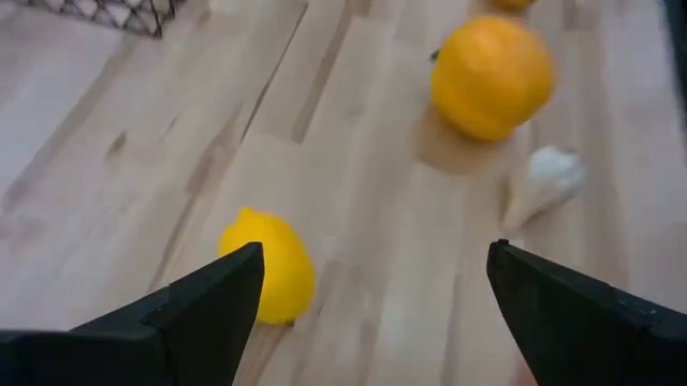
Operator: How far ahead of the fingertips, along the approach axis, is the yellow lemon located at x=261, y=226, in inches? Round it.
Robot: 3 in or so.
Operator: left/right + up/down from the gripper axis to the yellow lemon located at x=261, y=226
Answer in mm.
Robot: It's 58 mm to the left and 26 mm down.
